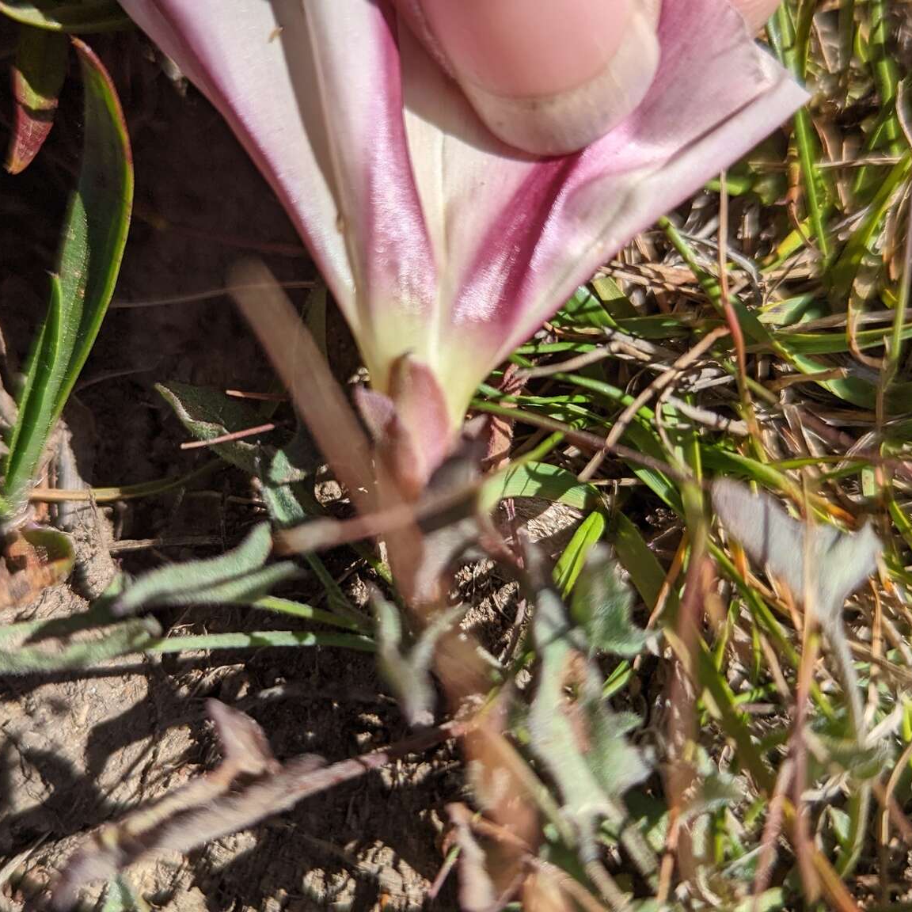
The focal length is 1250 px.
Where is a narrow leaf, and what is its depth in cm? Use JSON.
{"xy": [76, 273], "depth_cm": 12.4}
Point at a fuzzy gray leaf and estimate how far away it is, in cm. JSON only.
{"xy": [579, 723], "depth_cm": 11.5}
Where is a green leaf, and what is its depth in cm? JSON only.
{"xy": [79, 651], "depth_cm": 11.8}
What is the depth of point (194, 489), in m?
0.147
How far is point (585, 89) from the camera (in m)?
0.116
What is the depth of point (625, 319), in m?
0.150
